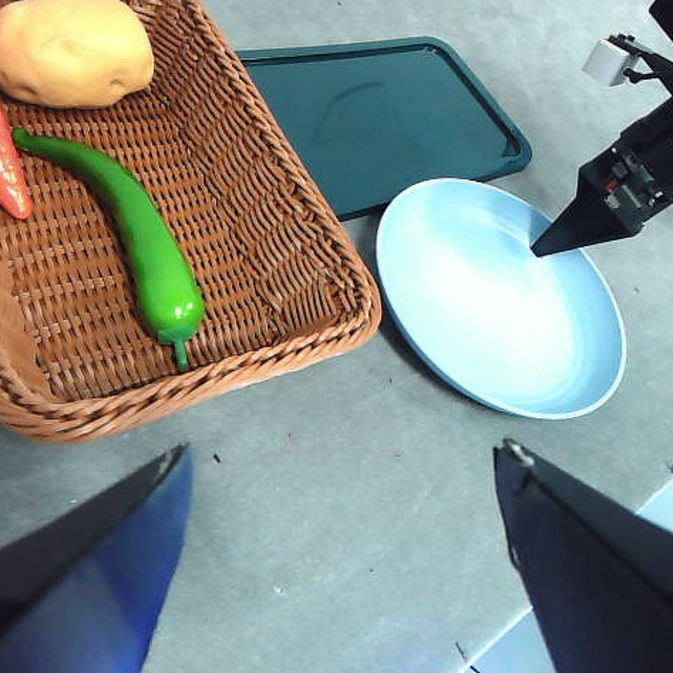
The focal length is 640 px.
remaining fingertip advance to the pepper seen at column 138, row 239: 21.4cm
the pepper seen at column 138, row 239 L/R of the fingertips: left
